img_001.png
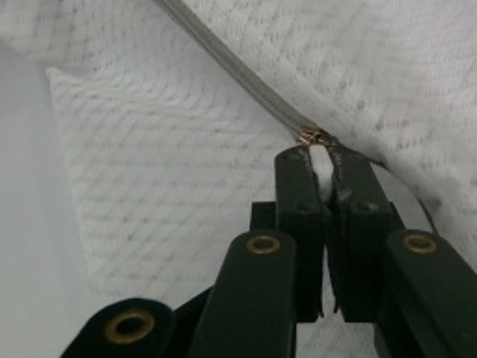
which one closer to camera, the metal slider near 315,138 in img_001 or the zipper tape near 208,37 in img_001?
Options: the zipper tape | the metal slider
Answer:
the metal slider
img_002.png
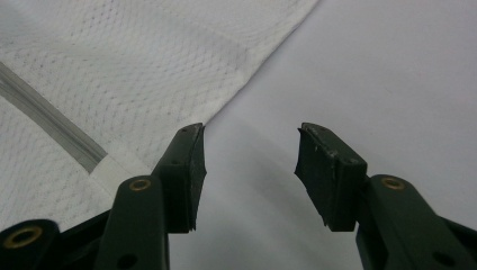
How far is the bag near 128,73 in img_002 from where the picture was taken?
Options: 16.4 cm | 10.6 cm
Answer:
16.4 cm
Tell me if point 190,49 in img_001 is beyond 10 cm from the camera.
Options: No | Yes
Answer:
Yes
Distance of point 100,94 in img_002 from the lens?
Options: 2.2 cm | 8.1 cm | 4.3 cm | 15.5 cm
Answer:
15.5 cm
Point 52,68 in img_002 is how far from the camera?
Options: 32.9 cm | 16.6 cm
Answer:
16.6 cm
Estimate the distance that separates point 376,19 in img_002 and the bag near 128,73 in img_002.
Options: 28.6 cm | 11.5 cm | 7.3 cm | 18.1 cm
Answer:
18.1 cm
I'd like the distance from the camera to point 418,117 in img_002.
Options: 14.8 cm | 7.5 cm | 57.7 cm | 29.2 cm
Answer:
14.8 cm
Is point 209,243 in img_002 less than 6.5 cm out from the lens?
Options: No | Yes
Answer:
No
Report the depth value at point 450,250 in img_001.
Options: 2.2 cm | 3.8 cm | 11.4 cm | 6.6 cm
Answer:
6.6 cm
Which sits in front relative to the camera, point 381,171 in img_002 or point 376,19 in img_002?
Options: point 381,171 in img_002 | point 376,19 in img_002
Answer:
point 381,171 in img_002
